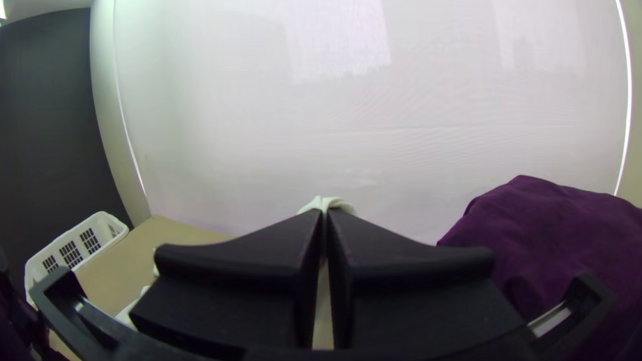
Query: depth from camera for the spot at [258, 162]
Answer in a sentence.
Result: Its depth is about 607 mm.
Query: How far from the spot at [258, 162] is the spot at [183, 214]? Answer in a sentence.
Result: My estimate is 514 mm.
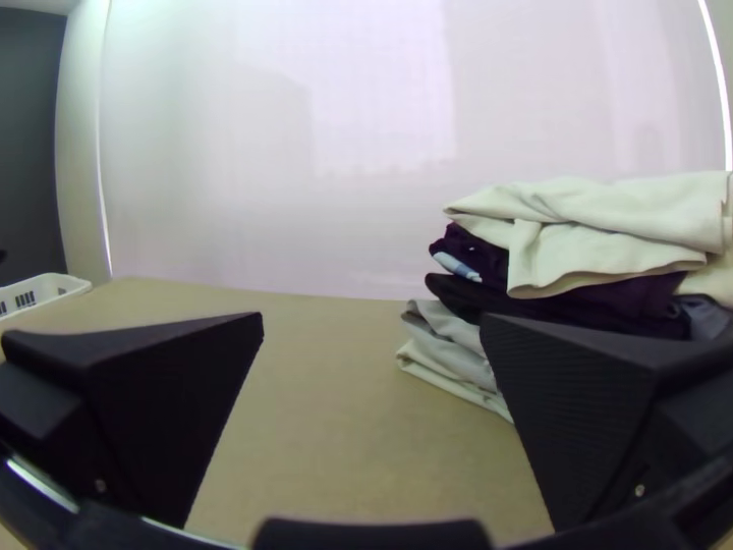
Query: depth from camera for the spot at [381, 410]
Answer in a sentence.
Result: Its depth is about 316 mm.
Query: How far from the spot at [540, 36] is the spot at [380, 126]? Answer in a sentence.
Result: My estimate is 378 mm.
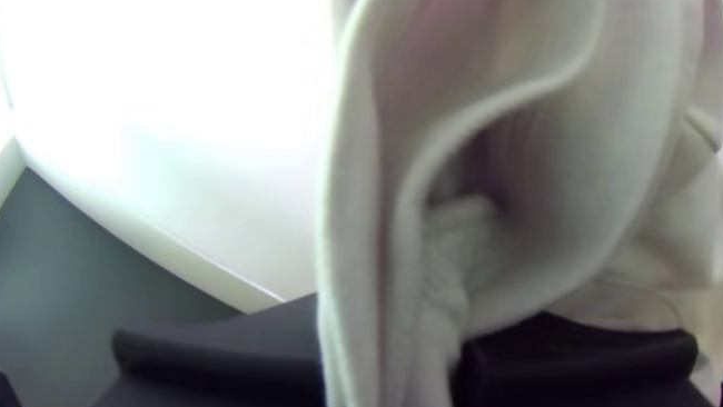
Query: depth from camera for the spot at [170, 106]
Answer in a sentence.
Result: Its depth is about 576 mm.
Query: How far from the spot at [181, 208] is the spot at [237, 301]? Answer in a sentence.
Result: My estimate is 764 mm.
